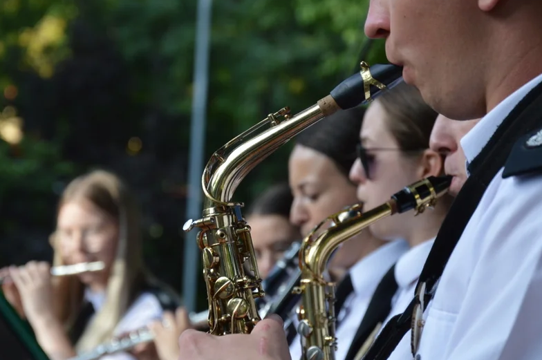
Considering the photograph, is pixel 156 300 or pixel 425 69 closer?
pixel 425 69

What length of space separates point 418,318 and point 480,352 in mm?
341

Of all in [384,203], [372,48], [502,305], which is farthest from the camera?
[372,48]

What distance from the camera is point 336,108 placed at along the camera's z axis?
2.07 meters

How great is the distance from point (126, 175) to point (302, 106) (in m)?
3.76

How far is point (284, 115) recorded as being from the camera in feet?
7.45

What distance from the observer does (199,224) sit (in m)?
2.17

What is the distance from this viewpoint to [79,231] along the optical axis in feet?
18.5

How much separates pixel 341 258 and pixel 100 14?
15.0m

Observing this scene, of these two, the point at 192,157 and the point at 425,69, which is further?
the point at 192,157

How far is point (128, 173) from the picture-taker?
17.3m

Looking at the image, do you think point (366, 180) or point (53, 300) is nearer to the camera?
point (366, 180)

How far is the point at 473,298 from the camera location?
1.27 m

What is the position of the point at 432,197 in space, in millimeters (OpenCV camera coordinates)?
(485, 54, 2654)

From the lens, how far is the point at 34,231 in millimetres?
15953

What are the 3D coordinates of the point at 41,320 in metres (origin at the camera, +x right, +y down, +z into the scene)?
(-1.37, 0.84, 5.18)

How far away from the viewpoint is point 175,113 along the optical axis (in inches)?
712

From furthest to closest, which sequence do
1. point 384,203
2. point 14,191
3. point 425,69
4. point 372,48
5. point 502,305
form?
point 14,191
point 372,48
point 384,203
point 425,69
point 502,305

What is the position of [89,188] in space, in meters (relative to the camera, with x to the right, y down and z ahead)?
(-1.20, 0.06, 5.72)

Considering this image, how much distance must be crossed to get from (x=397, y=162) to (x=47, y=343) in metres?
2.83

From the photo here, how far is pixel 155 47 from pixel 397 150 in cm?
1556

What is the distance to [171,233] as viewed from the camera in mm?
17391

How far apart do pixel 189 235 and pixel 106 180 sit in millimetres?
9962
